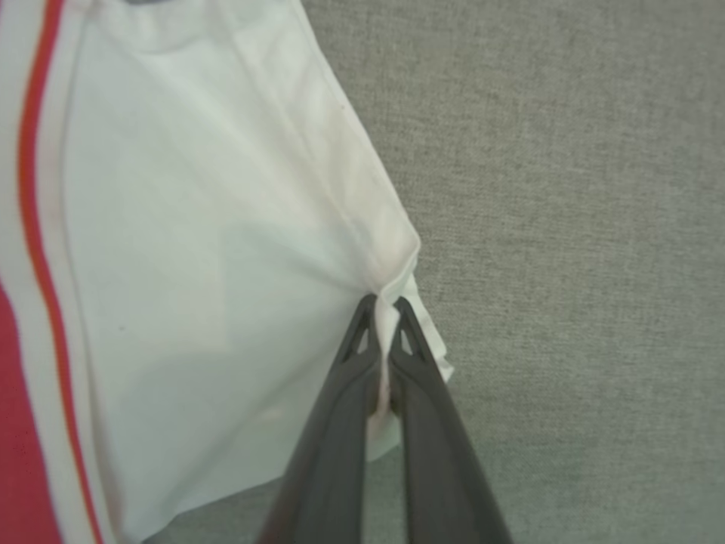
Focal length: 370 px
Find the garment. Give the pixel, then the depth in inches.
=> (204, 250), 4 inches
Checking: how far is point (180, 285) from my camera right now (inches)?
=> 4
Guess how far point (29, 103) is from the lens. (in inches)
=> 3
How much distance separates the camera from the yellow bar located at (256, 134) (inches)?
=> Not in view.
